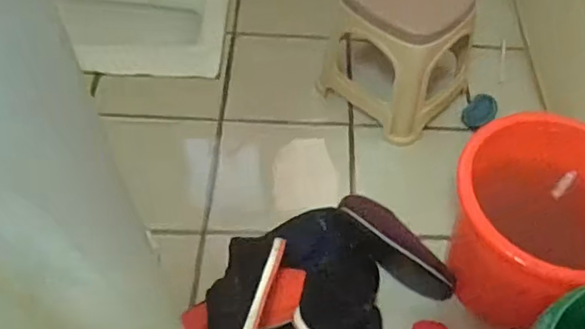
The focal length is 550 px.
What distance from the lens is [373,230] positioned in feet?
3.301

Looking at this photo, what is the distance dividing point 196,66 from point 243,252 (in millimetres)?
627

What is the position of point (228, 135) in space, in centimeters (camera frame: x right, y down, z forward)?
(-17.4, -7.8, 156.3)

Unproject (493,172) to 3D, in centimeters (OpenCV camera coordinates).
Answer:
(37.9, 1.5, 99.7)

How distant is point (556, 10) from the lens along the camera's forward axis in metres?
1.197

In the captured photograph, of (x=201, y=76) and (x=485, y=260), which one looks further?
(x=201, y=76)

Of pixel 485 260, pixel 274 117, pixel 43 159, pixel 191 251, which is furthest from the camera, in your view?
pixel 274 117

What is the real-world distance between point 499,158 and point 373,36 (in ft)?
1.129

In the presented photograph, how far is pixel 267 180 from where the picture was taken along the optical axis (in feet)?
5.291

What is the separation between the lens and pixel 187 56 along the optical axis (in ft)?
4.574

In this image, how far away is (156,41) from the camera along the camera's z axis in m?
1.410

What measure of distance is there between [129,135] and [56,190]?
738mm

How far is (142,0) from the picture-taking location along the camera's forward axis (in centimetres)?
149.3

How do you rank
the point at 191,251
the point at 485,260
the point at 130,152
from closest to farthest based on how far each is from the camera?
the point at 485,260 → the point at 191,251 → the point at 130,152

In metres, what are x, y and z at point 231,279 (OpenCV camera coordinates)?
(-0.094, 0.181, 0.876)

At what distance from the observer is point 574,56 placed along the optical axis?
1128mm

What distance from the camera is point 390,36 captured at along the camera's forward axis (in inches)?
41.93

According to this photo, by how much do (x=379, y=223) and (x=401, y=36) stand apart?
368mm

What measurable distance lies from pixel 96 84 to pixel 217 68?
10.71 inches

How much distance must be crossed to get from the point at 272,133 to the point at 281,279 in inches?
27.48

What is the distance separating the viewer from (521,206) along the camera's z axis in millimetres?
988

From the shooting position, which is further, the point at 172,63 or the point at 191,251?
the point at 172,63
